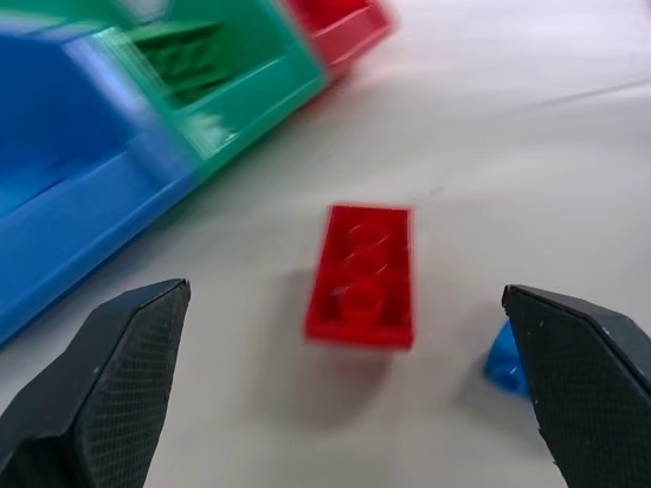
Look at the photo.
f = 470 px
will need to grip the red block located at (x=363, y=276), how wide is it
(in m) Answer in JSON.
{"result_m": 0.030}
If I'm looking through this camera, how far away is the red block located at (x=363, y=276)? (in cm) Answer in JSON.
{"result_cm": 15.2}
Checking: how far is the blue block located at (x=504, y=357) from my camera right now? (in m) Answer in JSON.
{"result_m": 0.135}
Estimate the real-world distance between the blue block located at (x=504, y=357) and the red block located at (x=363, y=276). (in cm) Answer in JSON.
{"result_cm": 4.9}
